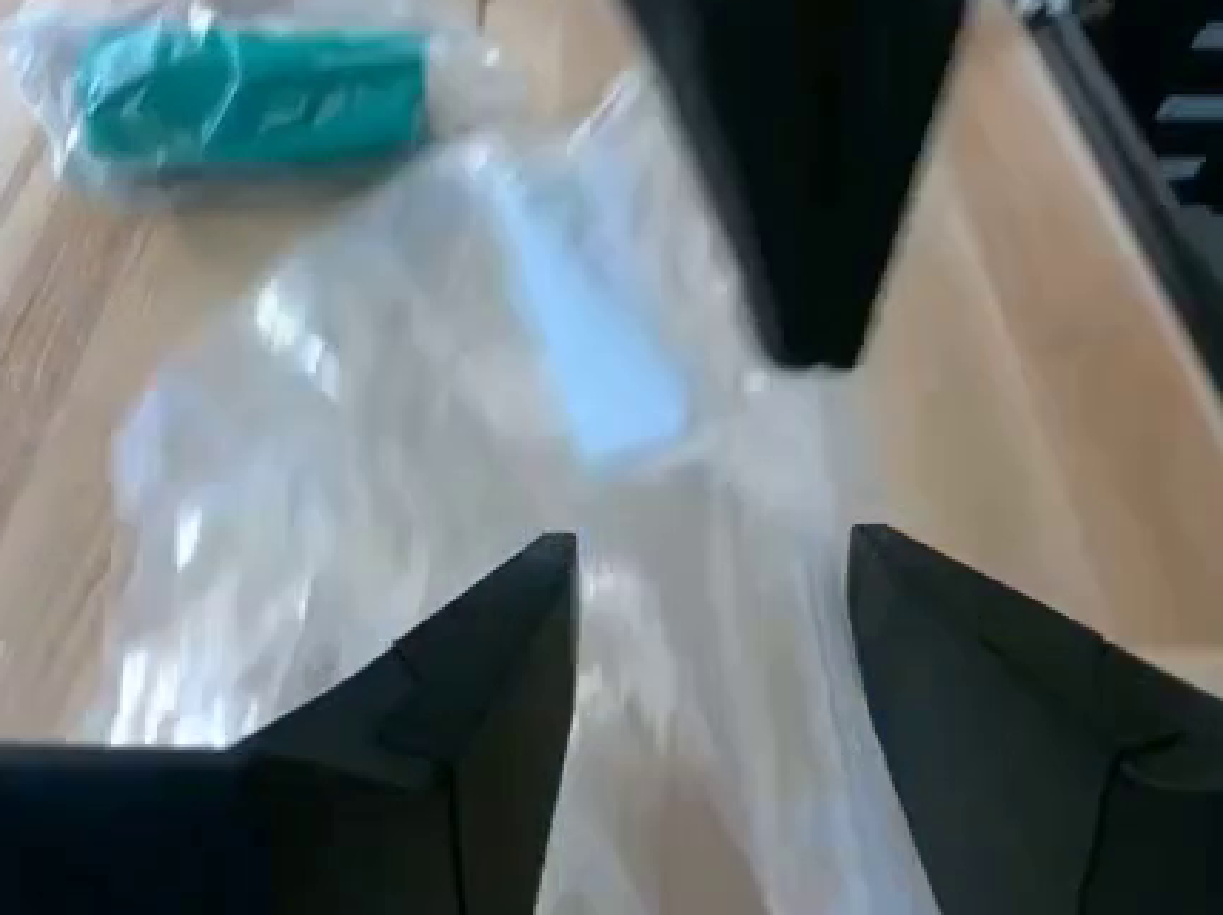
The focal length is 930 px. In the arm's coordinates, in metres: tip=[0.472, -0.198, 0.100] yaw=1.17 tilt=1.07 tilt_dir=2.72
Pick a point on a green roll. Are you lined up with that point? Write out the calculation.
Green roll: at (218, 98)
Where the gripper would land if it went straight down: (655, 832)
Error right in the picture ~ -0.125 m
Error up in the picture ~ 0.188 m
Picture right, in the arm's axes = (cos(yaw), sin(yaw)) = (cos(1.17), sin(1.17)) = (0.390, 0.921)
Picture up, in the arm's axes = (-sin(yaw), cos(yaw)) = (-0.921, 0.390)
Move = error right * picture right + error up * picture up = -0.125 * (0.390, 0.921) + 0.188 * (-0.921, 0.390) = (-0.222, -0.042) m
Target = tip + move = (0.472, -0.198) + (-0.222, -0.042) = (0.250, -0.240) m
Length of the move = sqrt((-0.222)**2 + (-0.042)**2) = 0.226 m
Lined up (within 0.02 m)? 0.226 >= 0.02, so no
